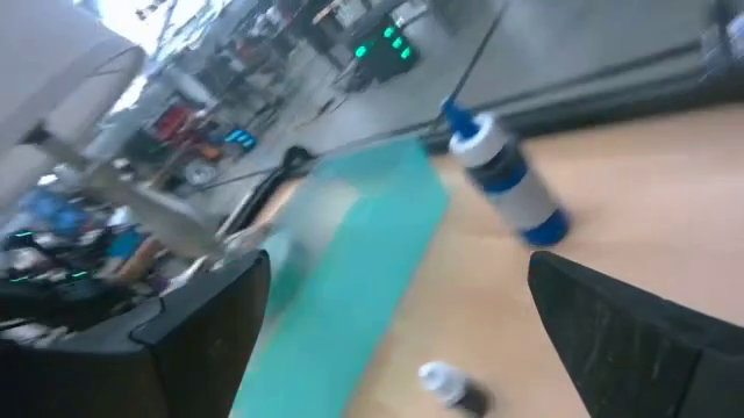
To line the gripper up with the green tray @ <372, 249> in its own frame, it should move 0.8 cm to the left and 7.9 cm down.
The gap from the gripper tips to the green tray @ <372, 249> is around 18.6 cm.
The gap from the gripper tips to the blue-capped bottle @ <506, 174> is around 13.2 cm.
